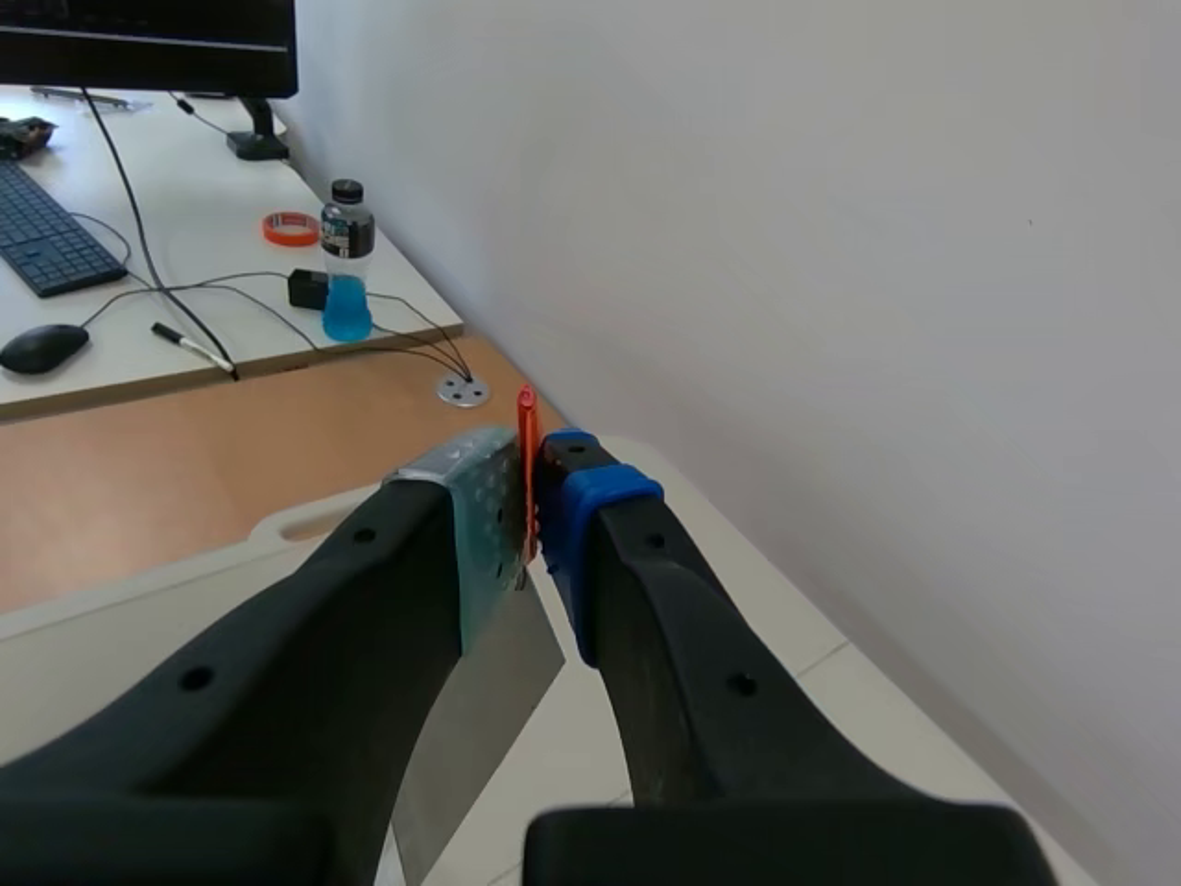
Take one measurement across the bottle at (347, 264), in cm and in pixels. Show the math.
True span ≈ 22.7 cm
Edges: (347, 179), (347, 340)
Apparent span = 340 - 179 = 161 px
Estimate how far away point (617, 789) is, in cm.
41.7
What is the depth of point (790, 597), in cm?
55.9
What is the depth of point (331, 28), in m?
1.29
